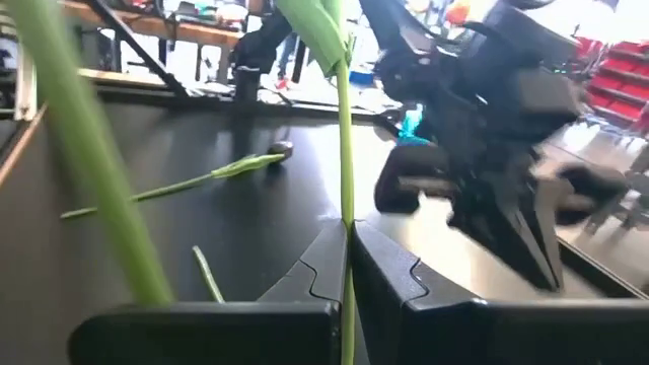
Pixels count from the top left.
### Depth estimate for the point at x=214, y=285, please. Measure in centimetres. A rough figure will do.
about 31 cm

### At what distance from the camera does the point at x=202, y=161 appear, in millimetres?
about 503 mm

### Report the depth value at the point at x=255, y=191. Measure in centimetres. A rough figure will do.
about 47 cm

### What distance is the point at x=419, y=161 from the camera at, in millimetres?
about 228 mm

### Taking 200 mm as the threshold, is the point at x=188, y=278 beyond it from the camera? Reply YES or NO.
YES

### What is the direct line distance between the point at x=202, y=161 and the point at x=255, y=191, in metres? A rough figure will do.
about 0.10 m

